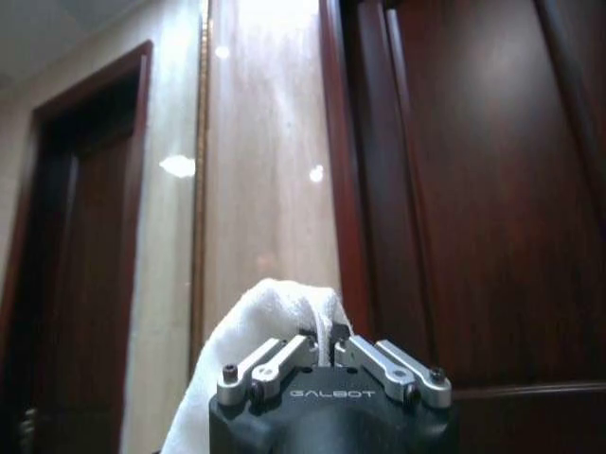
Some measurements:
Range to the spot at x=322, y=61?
The camera is 92.8 centimeters from the spot at x=322, y=61.
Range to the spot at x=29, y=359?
The camera is 124.8 centimeters from the spot at x=29, y=359.
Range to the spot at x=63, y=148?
The camera is 150.1 centimeters from the spot at x=63, y=148.
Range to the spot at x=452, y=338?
The camera is 74.6 centimeters from the spot at x=452, y=338.
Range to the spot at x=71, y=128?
The camera is 146.7 centimeters from the spot at x=71, y=128.
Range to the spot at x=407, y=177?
The camera is 87.9 centimeters from the spot at x=407, y=177.
